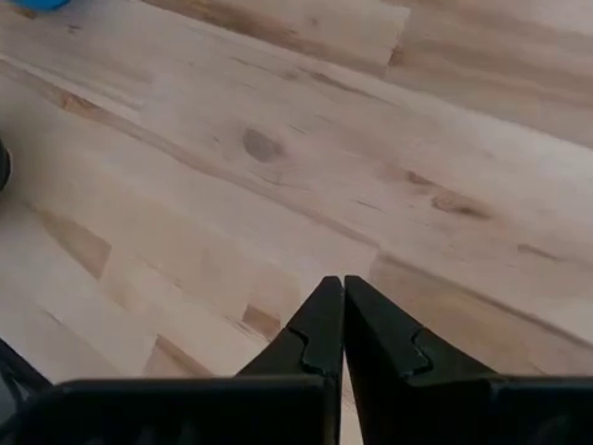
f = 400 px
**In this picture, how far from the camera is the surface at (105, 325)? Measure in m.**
It's roughly 0.323 m from the lens.

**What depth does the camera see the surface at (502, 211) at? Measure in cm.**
It's about 21.3 cm away.

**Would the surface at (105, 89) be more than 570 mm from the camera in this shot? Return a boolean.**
false

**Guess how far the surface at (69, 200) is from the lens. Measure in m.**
It's 0.342 m away.

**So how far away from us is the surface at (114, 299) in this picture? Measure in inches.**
Somewhere near 12.6 in.

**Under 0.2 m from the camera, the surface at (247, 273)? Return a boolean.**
false

